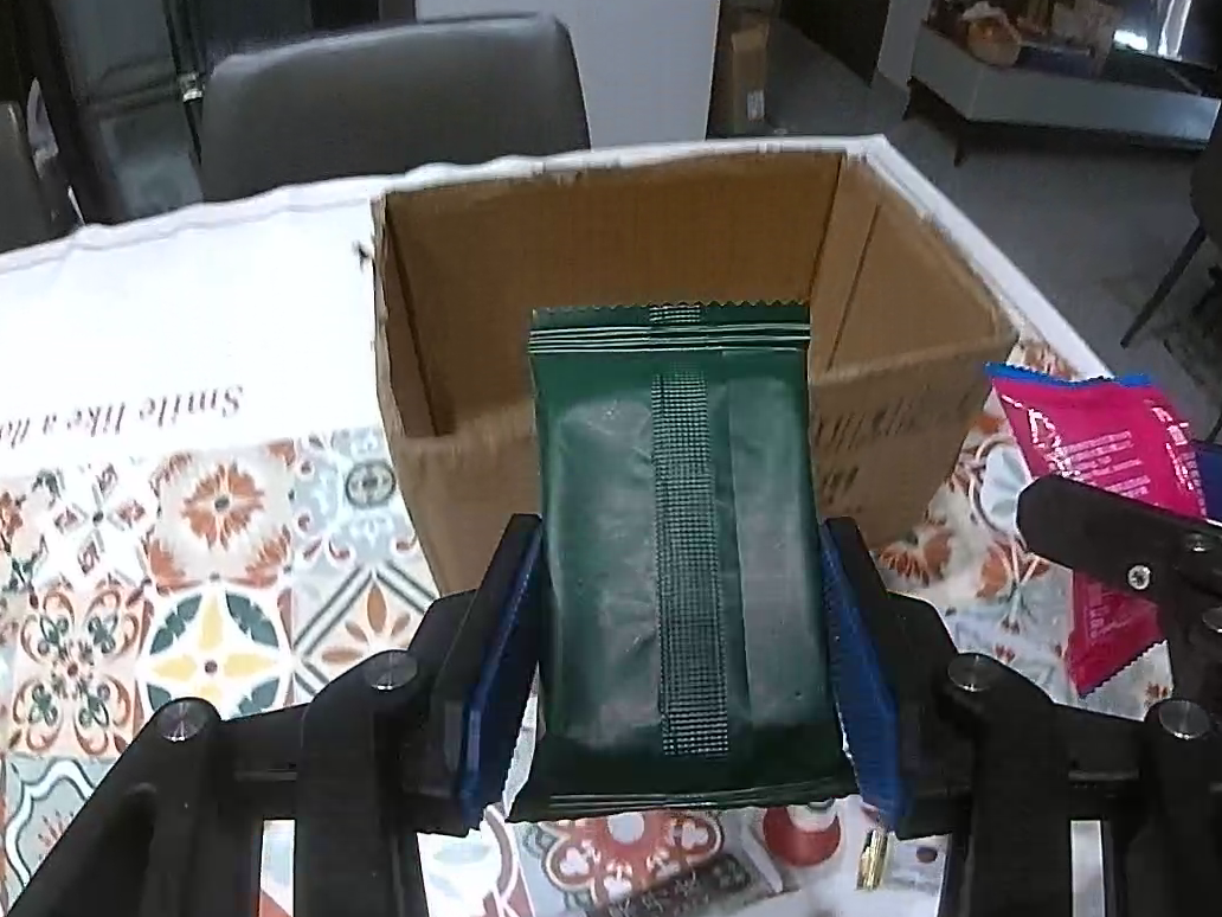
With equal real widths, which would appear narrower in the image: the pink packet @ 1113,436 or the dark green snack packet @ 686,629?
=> The pink packet.
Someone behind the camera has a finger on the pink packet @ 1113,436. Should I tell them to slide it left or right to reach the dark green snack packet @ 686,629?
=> Left.
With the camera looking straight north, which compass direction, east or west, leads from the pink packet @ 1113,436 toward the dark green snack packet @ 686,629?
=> West.
